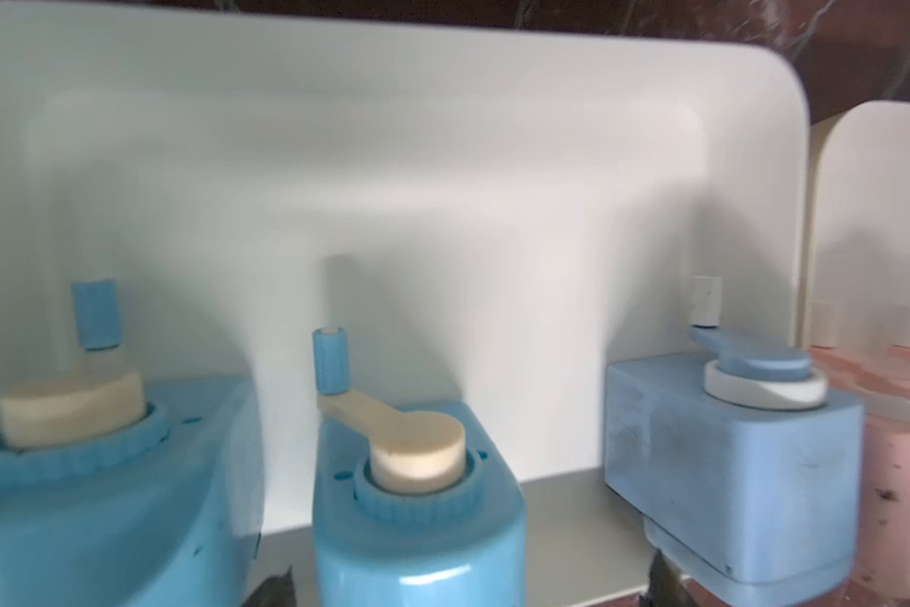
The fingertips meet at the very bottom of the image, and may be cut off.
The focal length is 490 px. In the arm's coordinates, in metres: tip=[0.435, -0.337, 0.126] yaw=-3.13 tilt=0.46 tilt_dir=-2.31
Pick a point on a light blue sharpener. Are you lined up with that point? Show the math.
Light blue sharpener: at (421, 559)
Spot straight below the gripper: (439, 536)
Gap right in the image: about -0.005 m
Gap up in the image: about -0.003 m
Image right, in the arm's axes = (cos(yaw), sin(yaw)) = (cos(-3.13), sin(-3.13)) = (-1.000, -0.012)
Image up, in the arm's axes = (-sin(yaw), cos(yaw)) = (0.012, -1.000)
Move = gap right * image right + gap up * image up = -0.005 * (-1.000, -0.012) + (-0.003) * (0.012, -1.000) = (0.005, 0.003) m
New position = tip + move = (0.435, -0.337) + (0.005, 0.003) = (0.440, -0.334) m
Length of the move = sqrt(0.005^2 + 0.003^2) = 0.006 m
Lined up (within 0.02 m)? 0.006 < 0.02, so yes
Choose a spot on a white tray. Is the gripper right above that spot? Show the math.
White tray: at (469, 194)
Spot straight below the gripper: (439, 536)
Gap right in the image: about 0.035 m
Gap up in the image: about 0.081 m
Image right, in the arm's axes = (cos(yaw), sin(yaw)) = (cos(-3.13), sin(-3.13)) = (-1.000, -0.012)
Image up, in the arm's axes = (-sin(yaw), cos(yaw)) = (0.012, -1.000)
Move = gap right * image right + gap up * image up = 0.035 * (-1.000, -0.012) + 0.081 * (0.012, -1.000) = (-0.034, -0.081) m
New position = tip + move = (0.435, -0.337) + (-0.034, -0.081) = (0.401, -0.418) m
Length of the move = sqrt((-0.034)^2 + (-0.081)^2) = 0.088 m
Lined up (within 0.02 m)? 0.088 >= 0.02, so no
